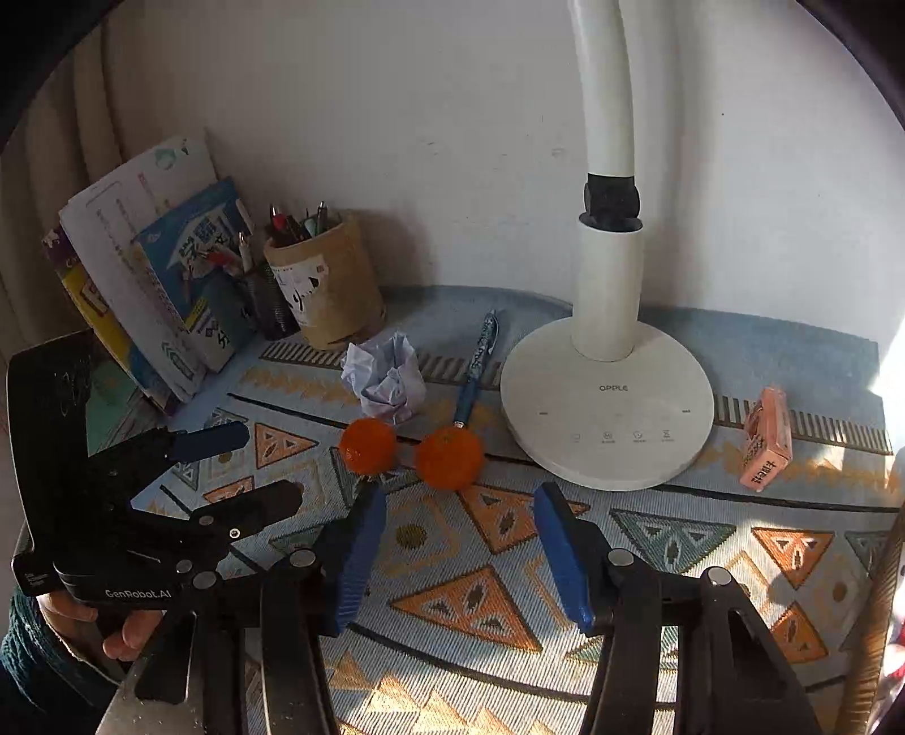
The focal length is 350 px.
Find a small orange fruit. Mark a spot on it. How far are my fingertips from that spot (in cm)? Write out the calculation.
Where the fingertips would meet: pixel (459, 496), depth ≈ 12.9 cm
Small orange fruit: pixel (369, 442), depth ≈ 21.4 cm
Ahead = object depth - fingertip depth = 21.4 - 12.9 = 8.5 cm
Right of the fingertips ≈ -5.6 cm
Down from the fingertips ≈ -1.0 cm
Distance = √(ahead² + right² + down²) = √(8.5² + (-5.6)² + (-1.0)²) = 10.2 cm
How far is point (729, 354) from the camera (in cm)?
23.0
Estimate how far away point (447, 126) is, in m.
0.22
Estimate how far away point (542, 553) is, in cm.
17.4
